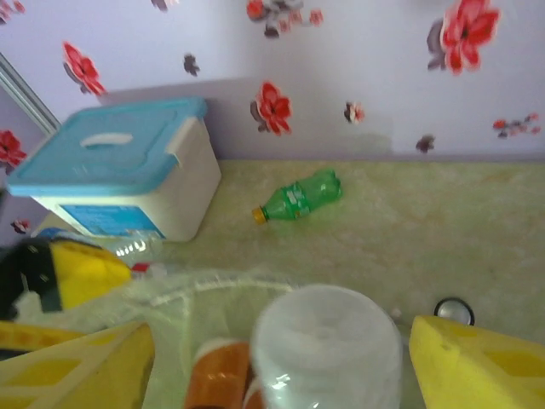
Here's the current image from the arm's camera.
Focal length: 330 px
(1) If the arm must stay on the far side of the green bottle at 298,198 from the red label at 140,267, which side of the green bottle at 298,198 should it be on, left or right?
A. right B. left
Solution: A
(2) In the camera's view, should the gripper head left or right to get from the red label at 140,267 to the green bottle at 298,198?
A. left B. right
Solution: B
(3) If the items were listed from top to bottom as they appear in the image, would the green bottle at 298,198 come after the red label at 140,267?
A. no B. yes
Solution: A
